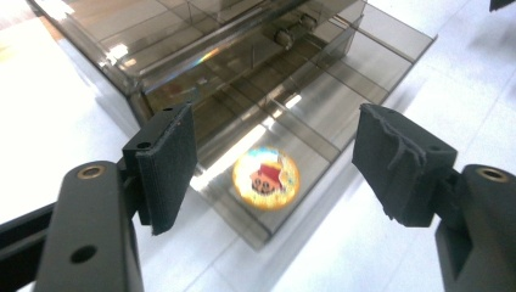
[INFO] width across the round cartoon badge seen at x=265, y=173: 4 cm
